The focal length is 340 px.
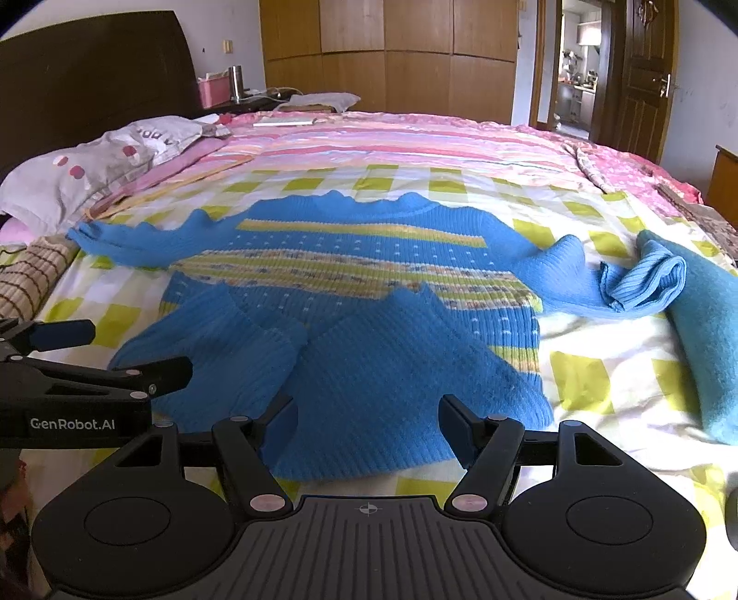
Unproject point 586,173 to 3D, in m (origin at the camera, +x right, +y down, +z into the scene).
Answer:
(0.496, -0.339, 0.617)

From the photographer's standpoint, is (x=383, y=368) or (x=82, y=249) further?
(x=82, y=249)

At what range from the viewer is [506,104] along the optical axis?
1731 millimetres

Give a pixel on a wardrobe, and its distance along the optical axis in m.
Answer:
(387, 51), 1.628 m

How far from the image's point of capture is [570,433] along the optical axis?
7.8cm

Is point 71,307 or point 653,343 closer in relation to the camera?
point 653,343

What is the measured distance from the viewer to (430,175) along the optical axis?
0.52 m

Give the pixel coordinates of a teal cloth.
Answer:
[705,314]

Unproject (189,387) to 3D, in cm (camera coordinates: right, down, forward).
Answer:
(-12.6, 4.5, 21.9)

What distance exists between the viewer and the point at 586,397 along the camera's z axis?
0.698 ft

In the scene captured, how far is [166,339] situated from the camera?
238mm

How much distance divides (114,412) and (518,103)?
8.298 ft

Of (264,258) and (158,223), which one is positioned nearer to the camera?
(264,258)

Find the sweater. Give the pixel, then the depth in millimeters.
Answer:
(369, 259), 321 millimeters

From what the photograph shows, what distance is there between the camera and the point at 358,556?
0.04m

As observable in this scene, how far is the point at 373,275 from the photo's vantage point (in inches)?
12.06

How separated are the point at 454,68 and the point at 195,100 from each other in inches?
58.62

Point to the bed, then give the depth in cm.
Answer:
(599, 369), 22.9 cm

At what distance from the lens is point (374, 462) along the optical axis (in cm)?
18.2

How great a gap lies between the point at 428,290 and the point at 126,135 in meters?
0.87

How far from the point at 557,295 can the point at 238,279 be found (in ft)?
0.96

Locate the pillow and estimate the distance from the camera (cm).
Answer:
(92, 162), 48.5 cm
